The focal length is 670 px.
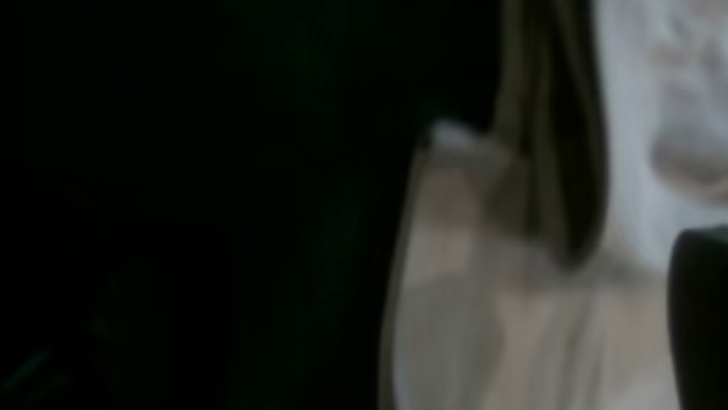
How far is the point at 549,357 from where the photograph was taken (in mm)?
147

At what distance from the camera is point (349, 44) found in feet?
0.457

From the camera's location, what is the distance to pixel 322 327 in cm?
13.8

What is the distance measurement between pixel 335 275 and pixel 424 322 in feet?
0.070

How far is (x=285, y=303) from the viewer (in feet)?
0.445

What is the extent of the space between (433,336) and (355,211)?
0.031 m

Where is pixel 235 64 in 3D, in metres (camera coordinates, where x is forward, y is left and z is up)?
(0.133, 0.023, 0.025)

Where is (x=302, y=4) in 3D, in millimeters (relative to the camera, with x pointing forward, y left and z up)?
(136, 11, 37)

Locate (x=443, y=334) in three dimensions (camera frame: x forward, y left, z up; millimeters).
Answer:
(142, -17, -28)

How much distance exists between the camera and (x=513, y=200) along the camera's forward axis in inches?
5.67

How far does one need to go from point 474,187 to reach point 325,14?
45mm

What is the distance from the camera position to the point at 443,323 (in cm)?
14.2

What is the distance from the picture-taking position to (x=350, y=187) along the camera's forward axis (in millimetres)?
139

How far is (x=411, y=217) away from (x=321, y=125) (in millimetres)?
26

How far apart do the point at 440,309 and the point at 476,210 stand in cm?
2.3

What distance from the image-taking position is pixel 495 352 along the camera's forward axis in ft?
0.476

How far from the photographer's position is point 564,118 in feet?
0.449

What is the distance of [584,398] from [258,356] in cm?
7.6
